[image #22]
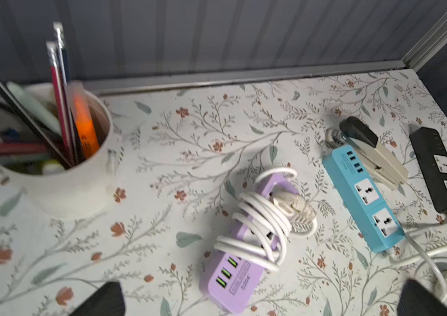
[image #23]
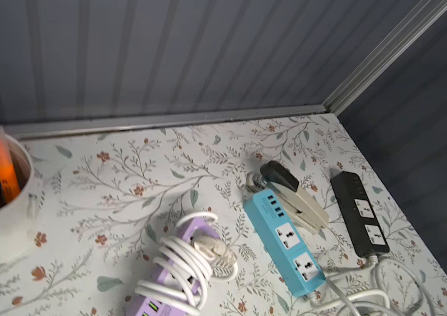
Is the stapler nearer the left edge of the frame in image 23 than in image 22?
yes

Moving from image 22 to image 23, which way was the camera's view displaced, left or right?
right

